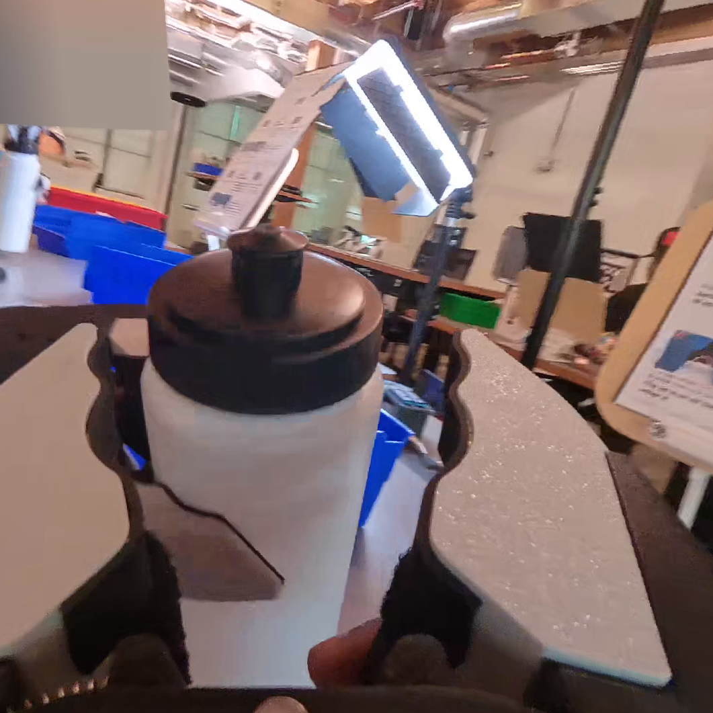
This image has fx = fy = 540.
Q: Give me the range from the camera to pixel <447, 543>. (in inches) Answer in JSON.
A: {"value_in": 3.0}
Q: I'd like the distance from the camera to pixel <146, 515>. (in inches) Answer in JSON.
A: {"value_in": 5.5}
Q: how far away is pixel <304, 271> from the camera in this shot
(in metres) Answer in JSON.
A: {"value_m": 0.155}
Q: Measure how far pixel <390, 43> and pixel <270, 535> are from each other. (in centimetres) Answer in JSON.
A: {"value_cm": 88.3}
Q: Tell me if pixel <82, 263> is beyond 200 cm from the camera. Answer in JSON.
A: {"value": false}
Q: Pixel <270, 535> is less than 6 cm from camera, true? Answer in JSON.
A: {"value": false}
